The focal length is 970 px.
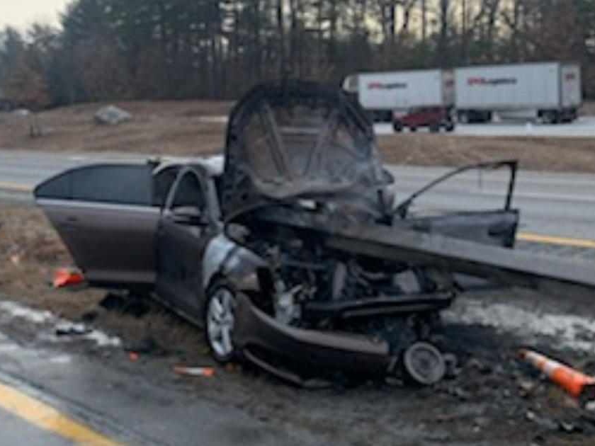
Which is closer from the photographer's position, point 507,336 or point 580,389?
point 580,389

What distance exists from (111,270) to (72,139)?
4017 centimetres

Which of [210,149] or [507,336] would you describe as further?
[210,149]

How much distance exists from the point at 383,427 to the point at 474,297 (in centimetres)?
347

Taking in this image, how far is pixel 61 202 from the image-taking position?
8.64m

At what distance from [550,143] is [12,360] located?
2654 centimetres

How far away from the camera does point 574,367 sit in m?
6.38

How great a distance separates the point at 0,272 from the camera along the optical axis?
1082 centimetres

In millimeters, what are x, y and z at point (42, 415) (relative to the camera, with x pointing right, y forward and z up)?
(-1481, 5721, -1123)

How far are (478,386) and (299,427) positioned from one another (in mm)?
1299

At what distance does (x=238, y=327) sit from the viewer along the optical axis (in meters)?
6.32

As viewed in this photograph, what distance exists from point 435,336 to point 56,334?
10.0 ft

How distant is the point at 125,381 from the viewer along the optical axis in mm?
6433

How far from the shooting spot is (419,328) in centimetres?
663

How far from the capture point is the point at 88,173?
31.3 feet

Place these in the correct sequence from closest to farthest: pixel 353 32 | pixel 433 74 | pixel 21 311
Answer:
1. pixel 21 311
2. pixel 433 74
3. pixel 353 32

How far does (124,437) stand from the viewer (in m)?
5.27

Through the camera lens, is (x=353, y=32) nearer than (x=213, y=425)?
No

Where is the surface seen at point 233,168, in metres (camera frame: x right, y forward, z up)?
(-0.46, 7.09, 0.40)

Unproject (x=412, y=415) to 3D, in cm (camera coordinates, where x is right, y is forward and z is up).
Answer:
(66, 557, -110)

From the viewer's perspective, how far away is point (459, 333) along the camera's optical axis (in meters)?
7.36

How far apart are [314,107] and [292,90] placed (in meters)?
0.23

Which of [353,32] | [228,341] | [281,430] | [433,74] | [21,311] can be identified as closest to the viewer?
[281,430]
